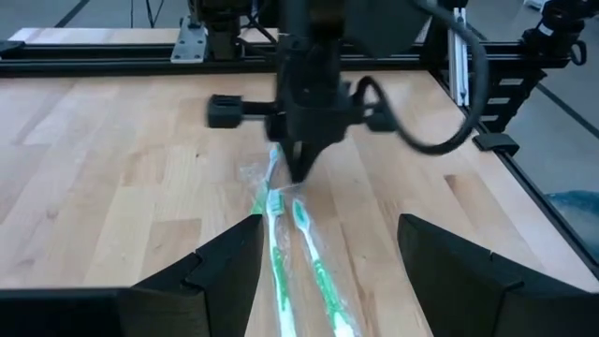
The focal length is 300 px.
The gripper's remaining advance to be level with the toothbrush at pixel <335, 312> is 10.1 cm.
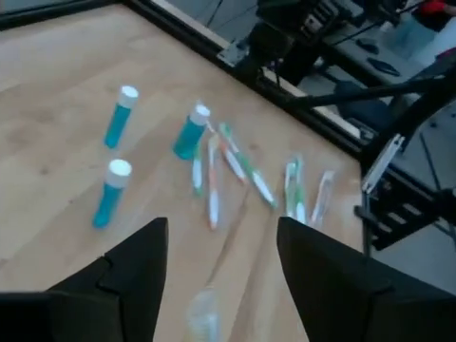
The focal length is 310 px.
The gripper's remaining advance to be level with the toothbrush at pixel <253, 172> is 41.5 cm.
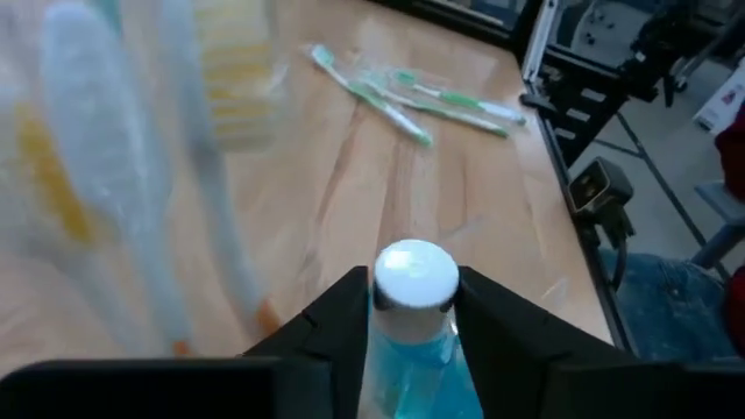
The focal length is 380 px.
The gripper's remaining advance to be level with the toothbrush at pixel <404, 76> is 41.0 cm.
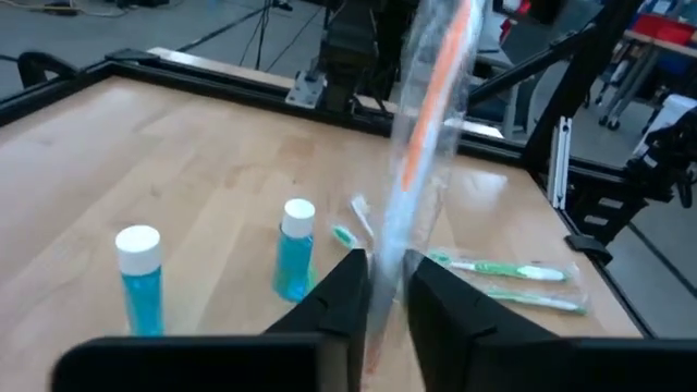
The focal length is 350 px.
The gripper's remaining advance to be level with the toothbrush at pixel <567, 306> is 20.4 cm.
